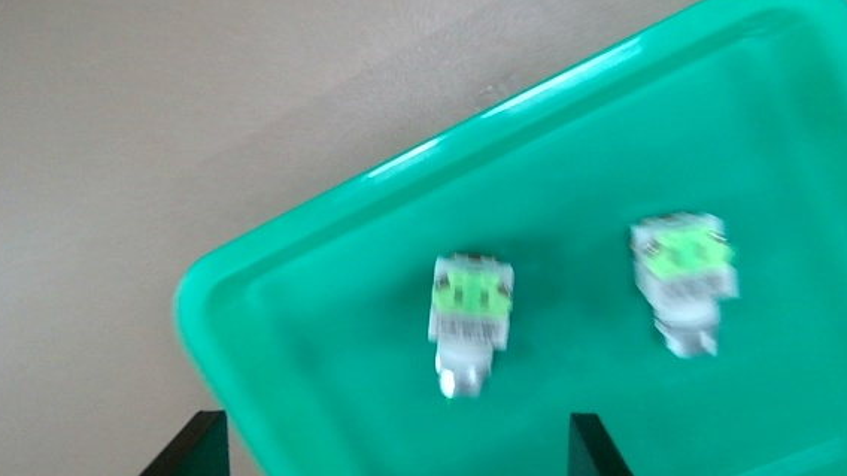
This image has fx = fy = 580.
Query: Tell me the gap between the fingertips and the green tray at (746, 111). In mm, please. Number only.
Result: 214
